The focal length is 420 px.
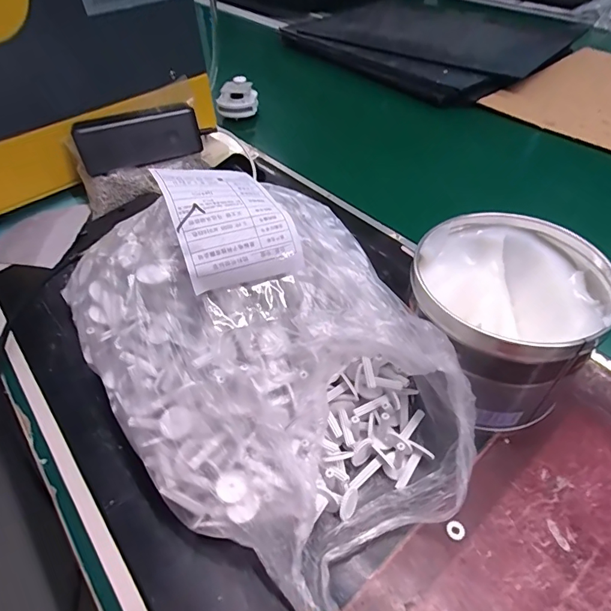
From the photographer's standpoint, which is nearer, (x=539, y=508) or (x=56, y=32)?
(x=539, y=508)

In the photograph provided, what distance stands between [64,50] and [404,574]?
0.62 metres

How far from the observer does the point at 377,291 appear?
27.7cm

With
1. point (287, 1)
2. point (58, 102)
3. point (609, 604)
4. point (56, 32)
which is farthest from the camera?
point (287, 1)

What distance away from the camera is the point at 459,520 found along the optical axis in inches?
10.57

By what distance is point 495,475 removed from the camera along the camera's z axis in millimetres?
286

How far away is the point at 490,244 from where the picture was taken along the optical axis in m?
0.33

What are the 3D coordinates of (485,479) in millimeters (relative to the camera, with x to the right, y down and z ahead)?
(121, 117, 285)

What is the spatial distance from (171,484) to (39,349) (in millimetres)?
202

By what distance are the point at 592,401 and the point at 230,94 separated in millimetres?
624

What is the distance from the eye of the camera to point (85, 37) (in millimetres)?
480

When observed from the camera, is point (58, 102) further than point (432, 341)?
Yes

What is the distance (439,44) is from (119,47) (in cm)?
57.7

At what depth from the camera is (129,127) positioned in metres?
0.45

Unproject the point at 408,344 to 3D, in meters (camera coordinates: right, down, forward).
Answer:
(0.061, 0.023, 0.249)

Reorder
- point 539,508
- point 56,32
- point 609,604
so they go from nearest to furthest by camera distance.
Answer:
point 609,604
point 539,508
point 56,32

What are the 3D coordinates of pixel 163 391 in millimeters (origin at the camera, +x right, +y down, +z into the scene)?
(-88, 53, 262)

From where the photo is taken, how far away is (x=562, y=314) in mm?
293

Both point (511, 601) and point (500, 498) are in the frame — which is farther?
point (500, 498)

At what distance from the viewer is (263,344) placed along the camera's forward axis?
26.9 centimetres

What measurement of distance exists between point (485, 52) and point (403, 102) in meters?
0.22

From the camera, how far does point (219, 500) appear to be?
0.833 ft

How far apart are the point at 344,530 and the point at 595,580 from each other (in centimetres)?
14.7
